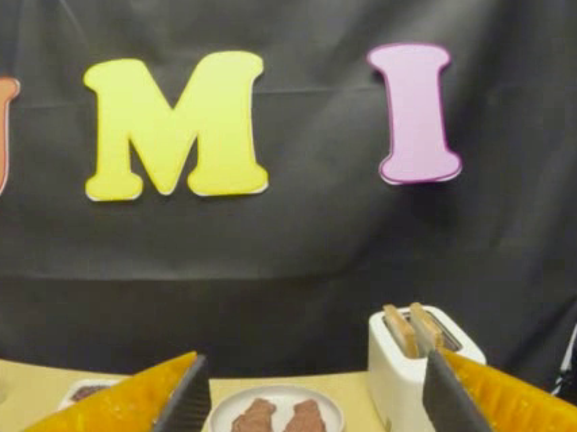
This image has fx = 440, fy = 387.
- the surface at (92, 181) camera distance: 80 cm
- toaster position in the image: (411, 371)
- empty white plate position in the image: Empty white plate not visible
- direct distance the plate at (276, 427)–the surface at (557, 385): 78 cm
